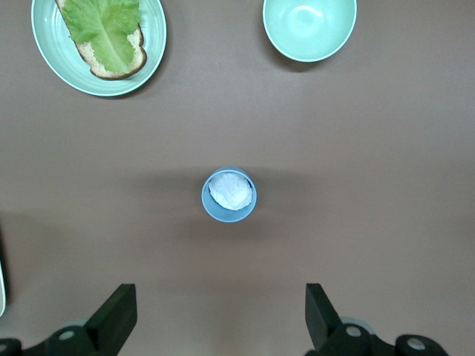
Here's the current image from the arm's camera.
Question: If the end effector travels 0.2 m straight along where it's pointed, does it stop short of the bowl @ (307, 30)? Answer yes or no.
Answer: Yes

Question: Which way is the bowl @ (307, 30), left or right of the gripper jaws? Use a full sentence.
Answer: With the gripper as reference, the bowl @ (307, 30) sits to the right.

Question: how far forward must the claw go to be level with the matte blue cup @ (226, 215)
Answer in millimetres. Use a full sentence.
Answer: Looking down the gripper's axis, the fingertips are behind the matte blue cup @ (226, 215) by 273 mm.

